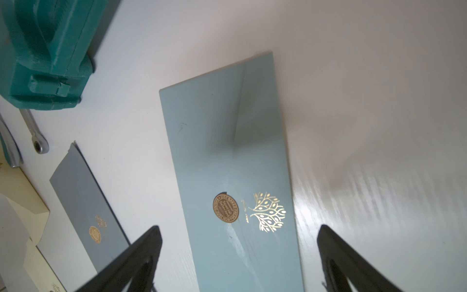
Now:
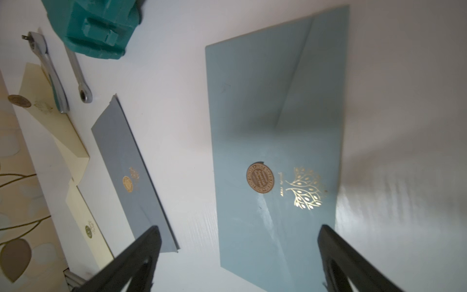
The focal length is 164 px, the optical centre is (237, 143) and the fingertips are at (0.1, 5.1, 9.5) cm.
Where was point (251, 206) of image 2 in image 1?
[222, 237]
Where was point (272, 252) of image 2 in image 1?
[248, 281]
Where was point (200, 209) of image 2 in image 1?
[175, 248]
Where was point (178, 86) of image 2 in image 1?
[137, 127]
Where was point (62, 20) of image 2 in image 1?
[5, 81]
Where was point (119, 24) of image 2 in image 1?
[70, 76]
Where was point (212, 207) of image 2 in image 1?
[186, 244]
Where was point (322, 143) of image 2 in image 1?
[272, 168]
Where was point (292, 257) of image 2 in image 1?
[268, 282]
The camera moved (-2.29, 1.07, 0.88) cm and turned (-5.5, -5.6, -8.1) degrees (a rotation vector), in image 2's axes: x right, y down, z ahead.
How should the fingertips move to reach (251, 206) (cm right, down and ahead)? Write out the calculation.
Match in image 1: (222, 237)
Lens distortion: small
Corrected for the turn = (222, 237) rotated by (5.5, 5.6, 8.1) degrees = (227, 215)
Shift in x = 227 - 251 = -24 px
Pixels from centre = 227 - 237 = -10 px
Depth = (focal length · move right - pixels from centre · move ahead) / shift = (164 · (-2.29) - (-10) · 0.88) / (-24) = (-375.56 - (-8.8)) / (-24) = -366.76 / (-24) = 15.3 cm
Right of the camera ≈ 1.3 cm
Down from the camera ≈ 5.6 cm
Offset = (right, down, depth) - fingertips = (1.3, 5.6, 15.3) - (0.1, 5.1, 9.5) = (1.2, 0.5, 5.8) cm
Is that point where the fingertips would close? no
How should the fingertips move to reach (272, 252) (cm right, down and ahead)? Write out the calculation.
Match in image 1: (248, 281)
Lens distortion: small
Corrected for the turn = (248, 281) rotated by (5.5, 5.6, 8.1) degrees = (246, 258)
Shift in x = 246 - 272 = -26 px
Pixels from centre = 246 - 237 = 9 px
Depth = (focal length · move right - pixels from centre · move ahead) / shift = (164 · (-2.29) - 9 · 0.88) / (-26) = (-375.56 - 7.92) / (-26) = -383.48 / (-26) = 14.7 cm
Right of the camera ≈ 3.1 cm
Down from the camera ≈ 9.1 cm
Offset = (right, down, depth) - fingertips = (3.1, 9.1, 14.7) - (0.1, 5.1, 9.5) = (3.0, 4.0, 5.2) cm
Is that point where the fingertips would close? no
